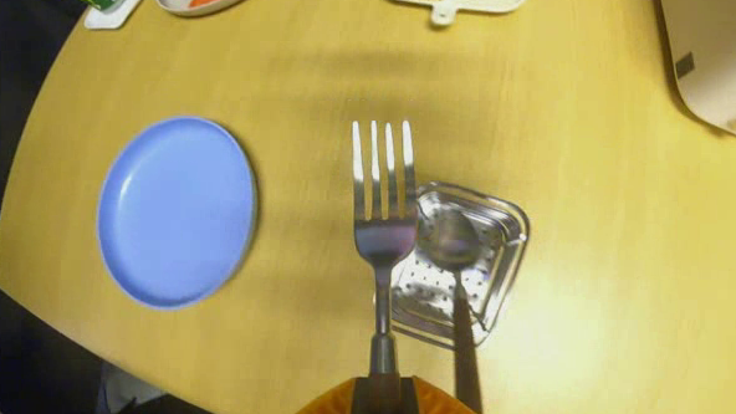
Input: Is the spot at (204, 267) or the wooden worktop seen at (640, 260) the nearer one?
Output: wooden worktop seen at (640, 260)
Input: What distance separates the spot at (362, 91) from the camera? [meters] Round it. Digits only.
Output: 0.38
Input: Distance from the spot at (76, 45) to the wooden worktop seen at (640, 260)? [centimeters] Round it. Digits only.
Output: 89
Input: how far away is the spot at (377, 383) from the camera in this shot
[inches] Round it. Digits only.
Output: 5
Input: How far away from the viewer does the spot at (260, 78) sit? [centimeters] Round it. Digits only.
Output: 41
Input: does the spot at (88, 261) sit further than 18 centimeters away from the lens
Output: yes
